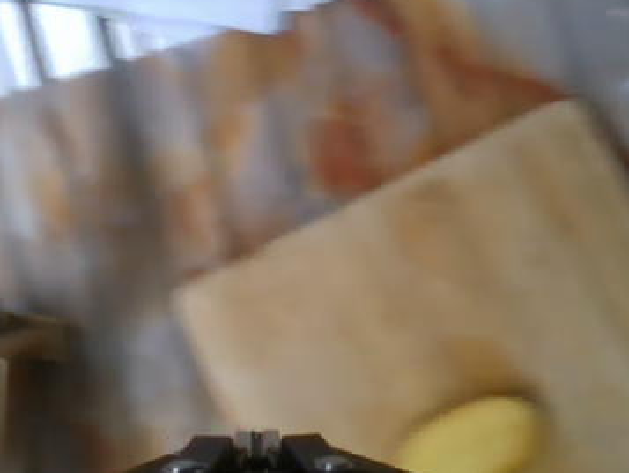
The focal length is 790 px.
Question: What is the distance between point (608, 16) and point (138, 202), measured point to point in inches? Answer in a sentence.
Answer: The segment joining point (608, 16) and point (138, 202) has a length of 10.5 in.

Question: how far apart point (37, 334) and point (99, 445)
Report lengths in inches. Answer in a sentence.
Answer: The actual distance between point (37, 334) and point (99, 445) is close to 2.8 in.

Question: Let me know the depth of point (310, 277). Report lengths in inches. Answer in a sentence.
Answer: Measured from the camera, point (310, 277) is 16.1 in away.

